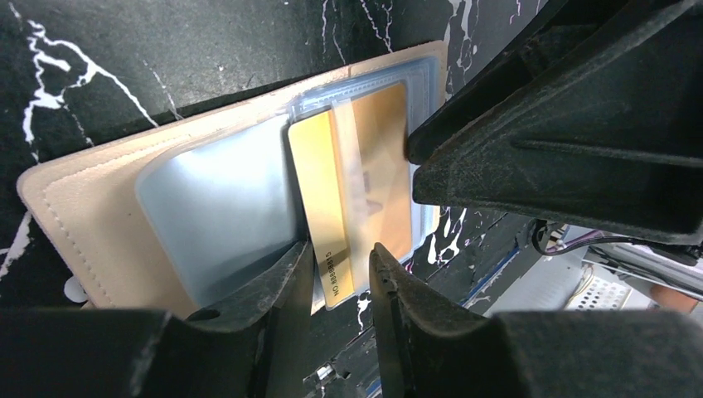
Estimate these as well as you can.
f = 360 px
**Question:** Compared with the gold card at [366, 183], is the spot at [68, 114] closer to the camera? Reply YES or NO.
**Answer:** YES.

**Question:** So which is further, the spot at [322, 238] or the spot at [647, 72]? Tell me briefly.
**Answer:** The more distant is the spot at [322, 238].

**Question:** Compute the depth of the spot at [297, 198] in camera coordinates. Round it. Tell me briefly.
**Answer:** It's 14 centimetres away.

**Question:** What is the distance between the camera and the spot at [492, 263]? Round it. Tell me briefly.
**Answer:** Roughly 33 centimetres.

